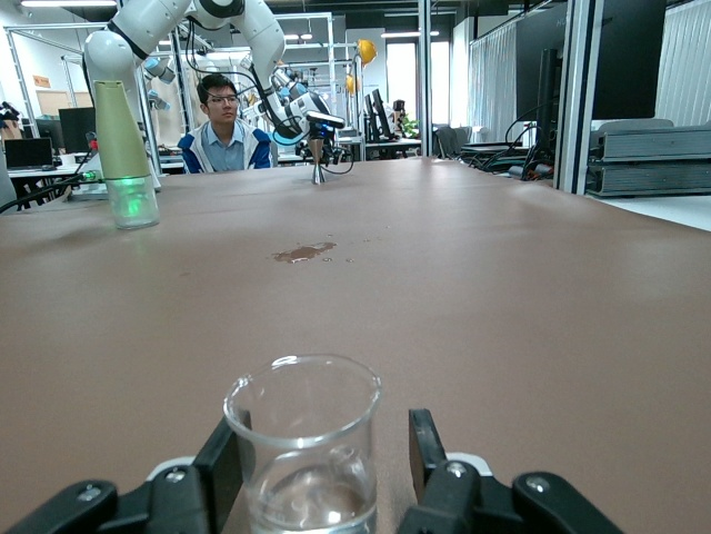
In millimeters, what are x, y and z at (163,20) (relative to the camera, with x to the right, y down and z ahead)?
(-484, -619, 1063)

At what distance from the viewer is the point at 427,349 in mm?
280

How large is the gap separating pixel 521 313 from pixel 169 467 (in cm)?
27.4

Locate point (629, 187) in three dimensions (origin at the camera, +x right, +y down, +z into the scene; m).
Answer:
(0.517, -0.155, 0.812)

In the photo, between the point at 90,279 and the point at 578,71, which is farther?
the point at 578,71

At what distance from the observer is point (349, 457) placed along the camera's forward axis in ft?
0.485

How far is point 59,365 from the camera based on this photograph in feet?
0.939

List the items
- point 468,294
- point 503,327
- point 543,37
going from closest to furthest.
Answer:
point 503,327 < point 468,294 < point 543,37

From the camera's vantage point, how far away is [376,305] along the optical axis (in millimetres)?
355

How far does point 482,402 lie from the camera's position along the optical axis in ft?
0.732

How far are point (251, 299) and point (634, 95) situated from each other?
112.2 cm

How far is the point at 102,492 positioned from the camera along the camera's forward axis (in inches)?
4.07

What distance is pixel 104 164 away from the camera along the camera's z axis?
2.256ft

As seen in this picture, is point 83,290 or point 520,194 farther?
point 520,194

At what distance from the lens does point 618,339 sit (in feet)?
0.906

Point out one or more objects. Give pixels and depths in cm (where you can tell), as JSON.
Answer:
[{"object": "blue jacket", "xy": [261, 151], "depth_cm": 229.2}, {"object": "tiny clear glass cup", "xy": [303, 446]}]

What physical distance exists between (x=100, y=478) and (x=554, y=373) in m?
0.235

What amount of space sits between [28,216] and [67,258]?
1.708 ft
